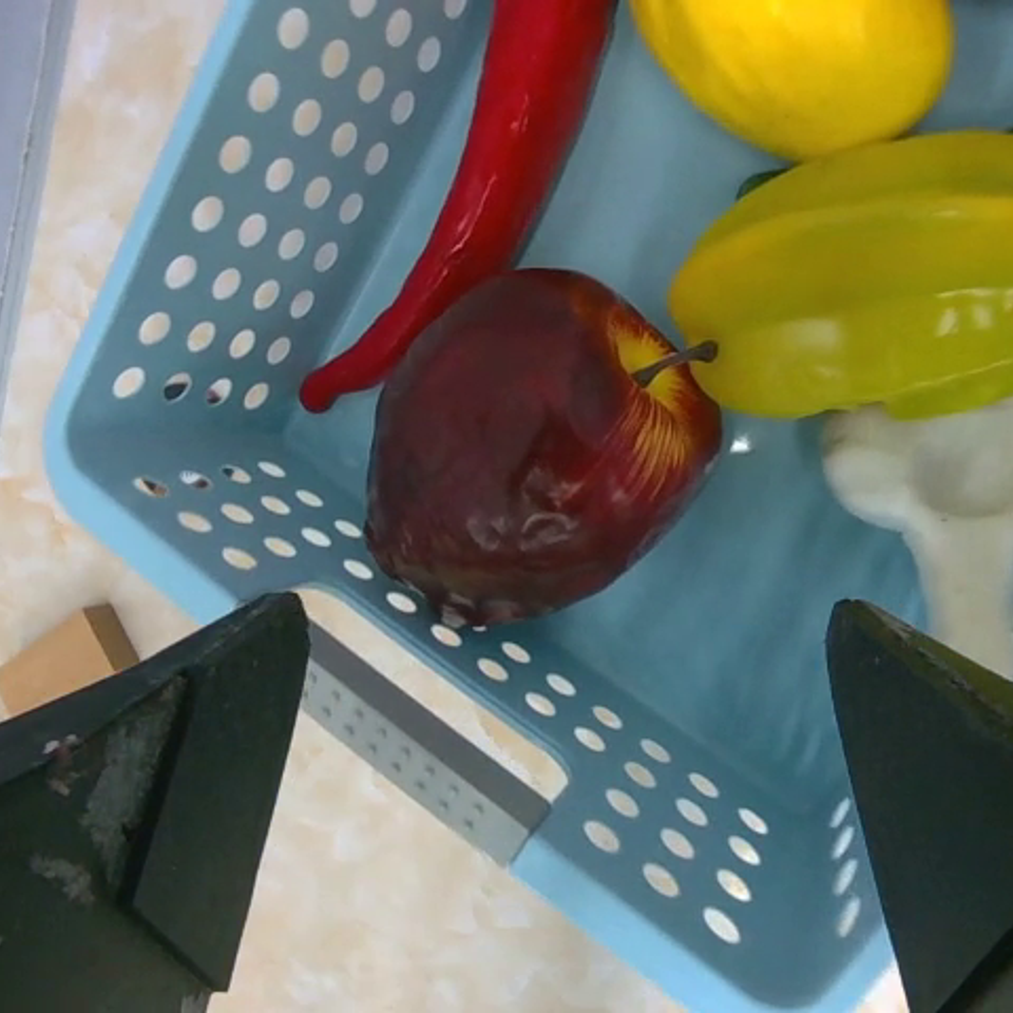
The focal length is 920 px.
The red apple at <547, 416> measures seven centimetres across.
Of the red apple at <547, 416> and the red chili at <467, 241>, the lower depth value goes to the red apple.
